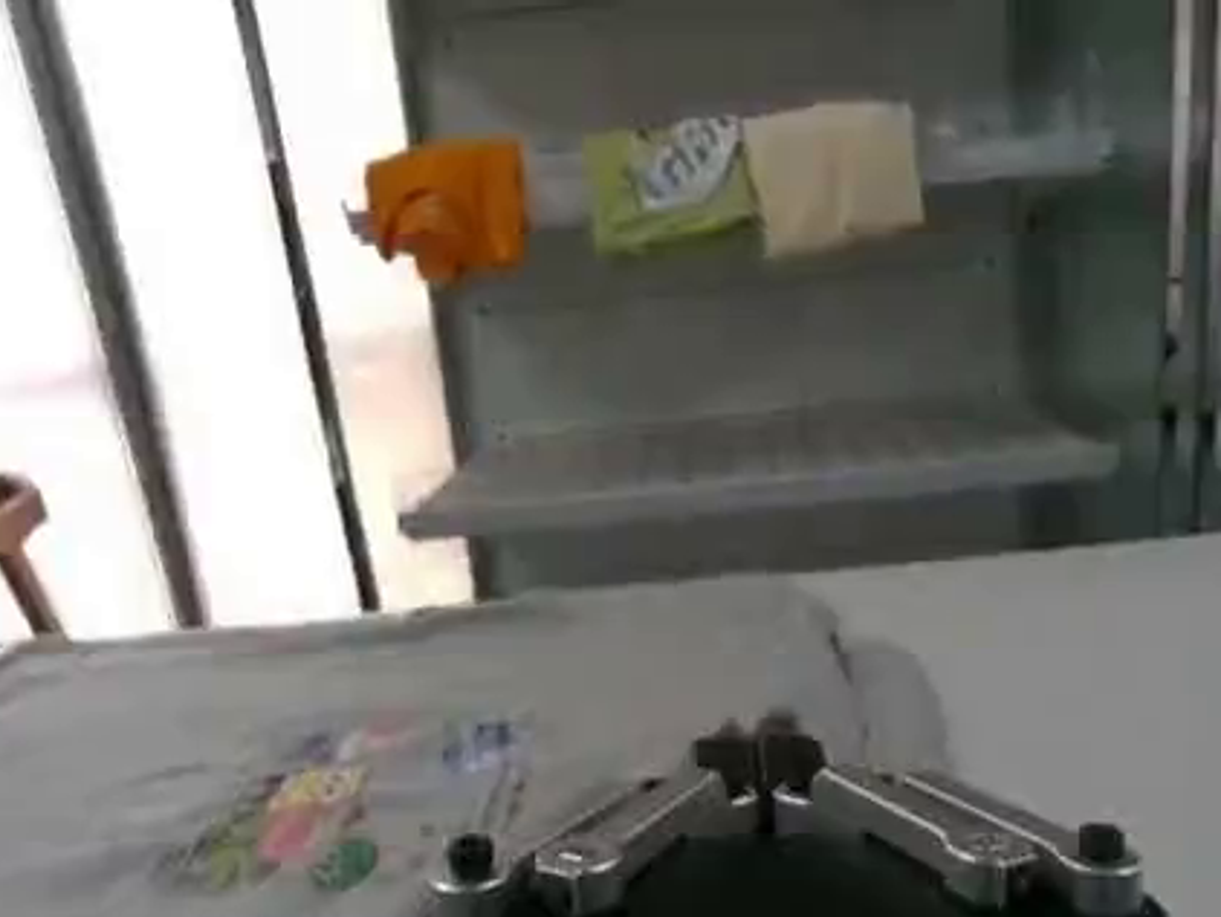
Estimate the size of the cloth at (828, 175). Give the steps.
Real size ≈ 18.4 cm
Edge pixels: (756, 190), (915, 159)
Apparent size = √((915 - 756)² + (190 - 159)²) = 162 px
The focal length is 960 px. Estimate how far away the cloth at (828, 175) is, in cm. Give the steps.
Distance = focal length · real size / apparent size = 960 · 18.4 / 162 = 109.0 cm
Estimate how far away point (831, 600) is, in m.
0.61
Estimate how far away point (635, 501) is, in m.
1.19
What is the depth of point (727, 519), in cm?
155.8
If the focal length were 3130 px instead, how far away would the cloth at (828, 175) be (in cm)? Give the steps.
Distance = focal length · real size / apparent size = 3130 · 18.4 / 162 = 355.5 cm
